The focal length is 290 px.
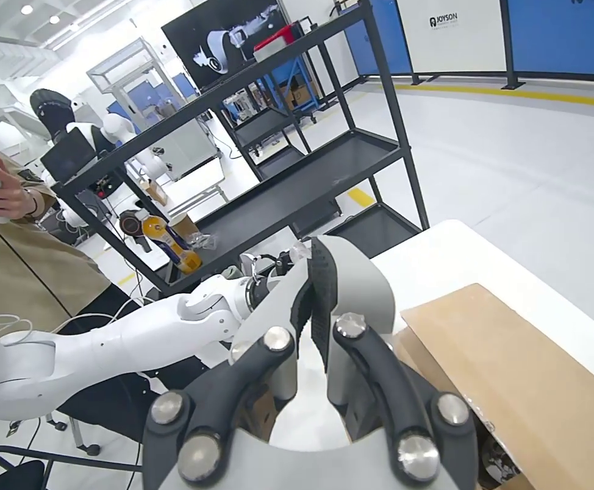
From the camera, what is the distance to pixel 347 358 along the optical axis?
0.262ft

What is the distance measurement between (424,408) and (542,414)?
0.281m

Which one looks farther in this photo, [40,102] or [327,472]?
[40,102]

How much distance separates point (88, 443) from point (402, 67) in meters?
3.844

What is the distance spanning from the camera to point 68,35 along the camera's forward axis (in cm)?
415.8

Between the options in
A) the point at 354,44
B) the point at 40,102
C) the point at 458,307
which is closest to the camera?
the point at 458,307

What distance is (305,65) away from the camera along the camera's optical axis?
3348 mm

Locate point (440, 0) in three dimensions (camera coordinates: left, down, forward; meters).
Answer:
(-1.144, -1.975, 2.154)

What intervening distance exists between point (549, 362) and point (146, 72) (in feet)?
14.145

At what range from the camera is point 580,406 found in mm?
228

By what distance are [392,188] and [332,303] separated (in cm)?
182.1

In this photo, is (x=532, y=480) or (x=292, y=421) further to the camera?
(x=292, y=421)

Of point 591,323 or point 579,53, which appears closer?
point 591,323

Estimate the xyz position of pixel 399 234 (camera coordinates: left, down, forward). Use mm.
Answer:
(-346, -25, 986)

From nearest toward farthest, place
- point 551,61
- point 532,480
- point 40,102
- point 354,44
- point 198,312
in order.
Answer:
1. point 532,480
2. point 198,312
3. point 40,102
4. point 551,61
5. point 354,44

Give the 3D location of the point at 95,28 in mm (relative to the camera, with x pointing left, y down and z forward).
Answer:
(2887, -3059, 4142)

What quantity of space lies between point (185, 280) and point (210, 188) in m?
1.077

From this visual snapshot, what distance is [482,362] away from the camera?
294 mm

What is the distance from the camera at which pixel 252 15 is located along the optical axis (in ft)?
10.012

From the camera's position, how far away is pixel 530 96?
73.29 inches

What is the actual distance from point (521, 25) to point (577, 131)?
92.0 cm

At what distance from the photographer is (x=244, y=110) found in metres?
3.506

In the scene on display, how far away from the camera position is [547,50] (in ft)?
5.529
